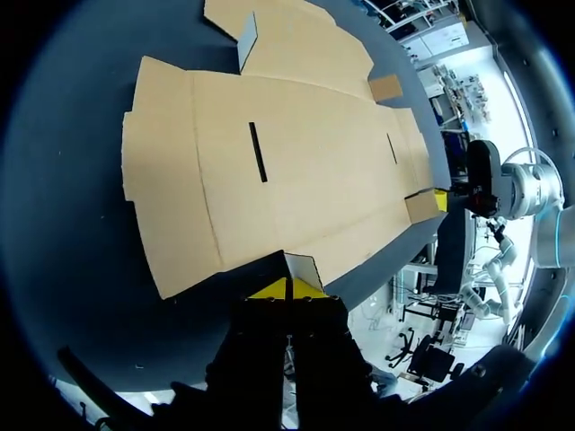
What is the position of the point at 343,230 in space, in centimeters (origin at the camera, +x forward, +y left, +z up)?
(15.8, -4.7, -1.6)

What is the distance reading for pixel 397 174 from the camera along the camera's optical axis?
0.715 feet

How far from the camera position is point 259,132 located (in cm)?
12.2

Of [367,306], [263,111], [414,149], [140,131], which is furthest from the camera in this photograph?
[367,306]

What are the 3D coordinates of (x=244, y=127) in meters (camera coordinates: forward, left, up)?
(0.117, 0.030, 0.057)

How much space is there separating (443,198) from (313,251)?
0.606 feet

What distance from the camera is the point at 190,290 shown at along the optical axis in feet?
0.313

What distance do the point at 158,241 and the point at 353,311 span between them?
1.542 metres

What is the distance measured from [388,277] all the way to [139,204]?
25.4 cm

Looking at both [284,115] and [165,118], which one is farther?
[284,115]

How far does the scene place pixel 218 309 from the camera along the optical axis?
0.339 ft

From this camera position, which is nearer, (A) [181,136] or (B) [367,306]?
(A) [181,136]

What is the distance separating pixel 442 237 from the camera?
877 millimetres

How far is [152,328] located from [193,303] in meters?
0.036

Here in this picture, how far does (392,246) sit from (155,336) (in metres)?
0.249

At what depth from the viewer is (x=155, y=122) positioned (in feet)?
0.283

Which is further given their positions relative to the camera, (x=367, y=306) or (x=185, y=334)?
(x=367, y=306)

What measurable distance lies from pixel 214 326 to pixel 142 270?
5.8cm

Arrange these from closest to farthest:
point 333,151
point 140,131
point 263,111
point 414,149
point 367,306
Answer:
point 140,131, point 263,111, point 333,151, point 414,149, point 367,306

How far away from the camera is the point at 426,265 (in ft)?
3.653

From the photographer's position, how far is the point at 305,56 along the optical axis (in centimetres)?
15.0

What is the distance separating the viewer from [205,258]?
0.102 metres

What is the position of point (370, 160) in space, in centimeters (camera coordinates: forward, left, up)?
(18.6, -8.7, 5.5)
